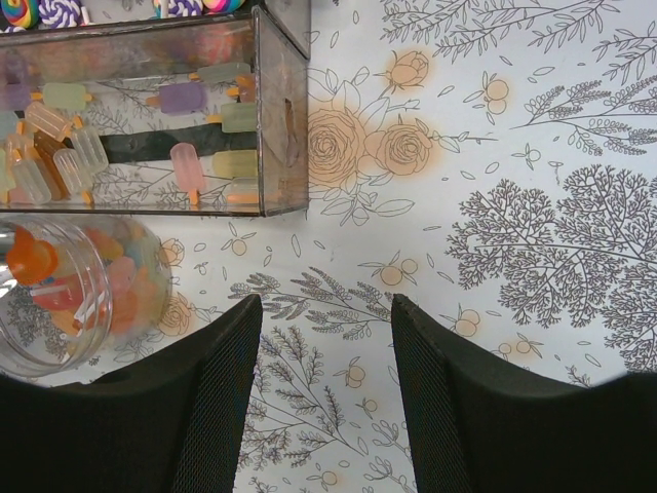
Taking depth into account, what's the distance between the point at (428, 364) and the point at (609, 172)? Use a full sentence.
The 3D distance between the point at (428, 364) and the point at (609, 172) comes to 16.1 cm.
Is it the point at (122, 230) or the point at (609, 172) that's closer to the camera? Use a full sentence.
Between the point at (122, 230) and the point at (609, 172), the one more in the foreground is the point at (609, 172).
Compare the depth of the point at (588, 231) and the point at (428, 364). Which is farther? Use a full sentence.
For the point at (588, 231) versus the point at (428, 364), the deeper object is the point at (588, 231).
